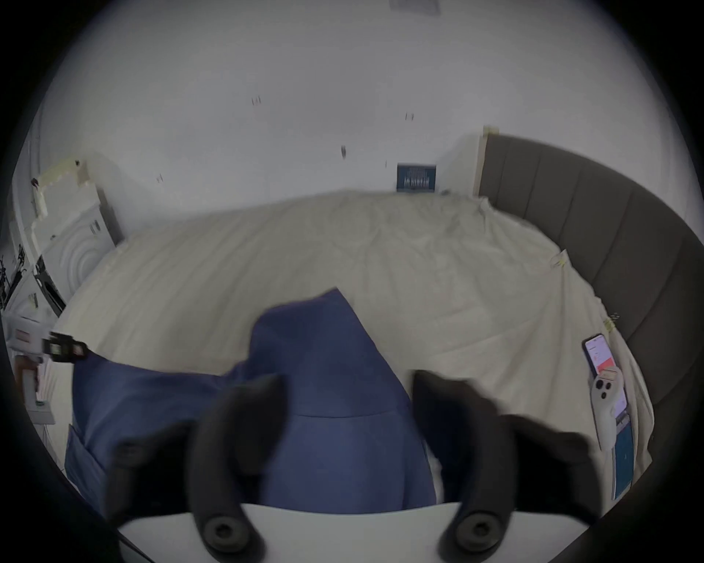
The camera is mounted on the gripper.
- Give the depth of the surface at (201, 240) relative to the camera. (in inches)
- 21.8 inches
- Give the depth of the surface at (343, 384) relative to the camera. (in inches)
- 9.0 inches
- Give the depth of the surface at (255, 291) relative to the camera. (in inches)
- 13.9 inches
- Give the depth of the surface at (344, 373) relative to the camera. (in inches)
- 9.4 inches
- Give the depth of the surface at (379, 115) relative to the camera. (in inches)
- 25.4 inches
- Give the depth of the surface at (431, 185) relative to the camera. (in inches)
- 32.7 inches
